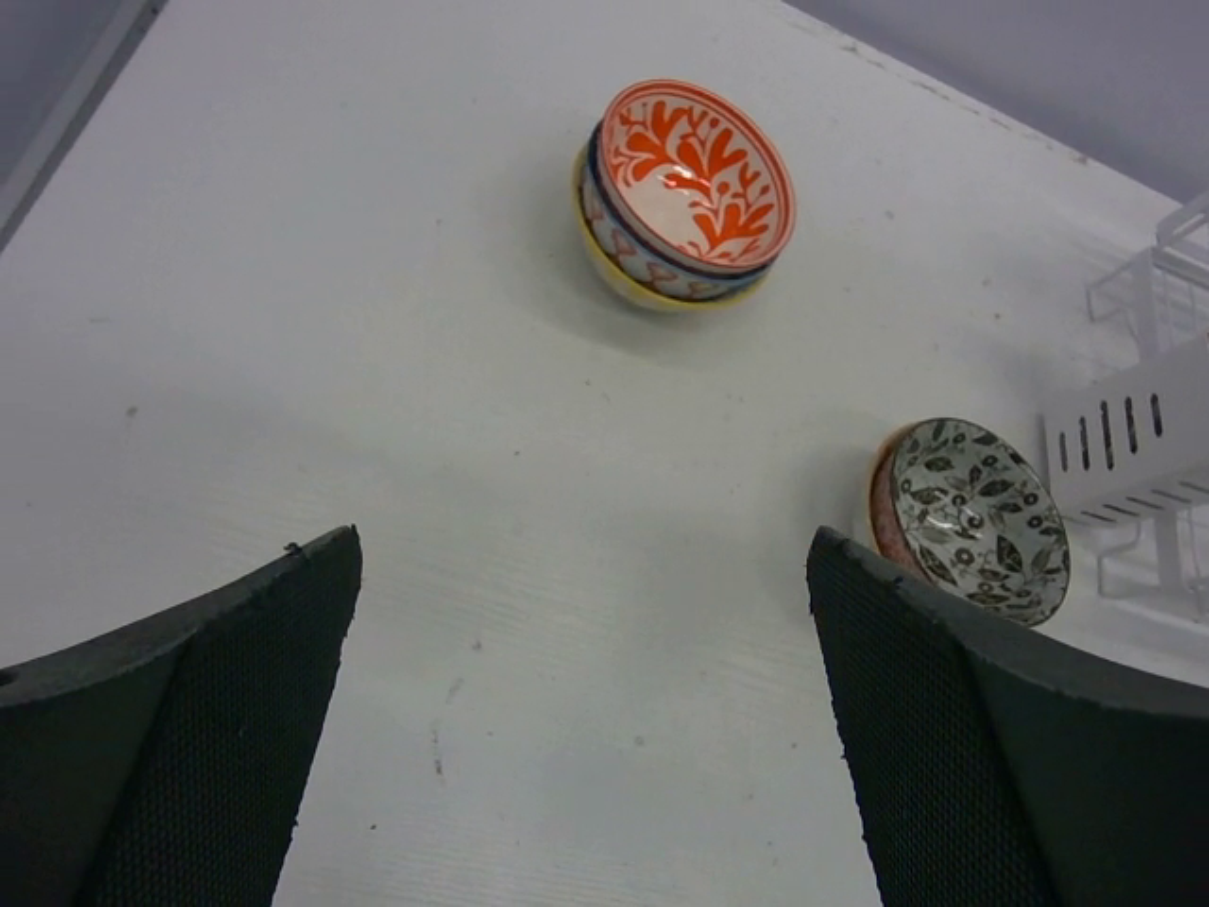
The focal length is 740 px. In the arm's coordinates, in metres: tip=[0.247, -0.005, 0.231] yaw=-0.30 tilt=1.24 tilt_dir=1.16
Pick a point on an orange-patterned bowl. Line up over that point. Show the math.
Orange-patterned bowl: at (692, 186)
Where the gripper would land: (448, 680)
Gap right in the picture ≈ 0.110 m
Gap up in the picture ≈ 0.274 m
Picture right, in the arm's axes = (cos(yaw), sin(yaw)) = (cos(-0.30), sin(-0.30)) = (0.955, -0.296)
Picture up, in the arm's axes = (-sin(yaw), cos(yaw)) = (0.296, 0.955)
Move = gap right × picture right + gap up × picture up = 0.110 × (0.955, -0.296) + 0.274 × (0.296, 0.955) = (0.186, 0.229) m
Goal = tip + move = (0.247, -0.005) + (0.186, 0.229) = (0.433, 0.224) m
Distance to move = √(0.186² + 0.229²) = 0.295 m
Lined up to begin with (within 0.02 m)? 0.295 ≥ 0.02, so no
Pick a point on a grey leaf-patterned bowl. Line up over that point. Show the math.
Grey leaf-patterned bowl: at (975, 520)
Where the gripper would land: (448, 680)
Gap right in the picture ≈ 0.294 m
Gap up in the picture ≈ 0.095 m
Picture right, in the arm's axes = (cos(yaw), sin(yaw)) = (cos(-0.30), sin(-0.30)) = (0.955, -0.296)
Picture up, in the arm's axes = (-sin(yaw), cos(yaw)) = (0.296, 0.955)
Move = gap right × picture right + gap up × picture up = 0.294 × (0.955, -0.296) + 0.095 × (0.296, 0.955) = (0.309, 0.004) m
Goal = tip + move = (0.247, -0.005) + (0.309, 0.004) = (0.556, -0.001) m
Distance to move = √(0.309² + 0.004²) = 0.309 m
Lined up to begin with (within 0.02 m)? 0.309 ≥ 0.02, so no
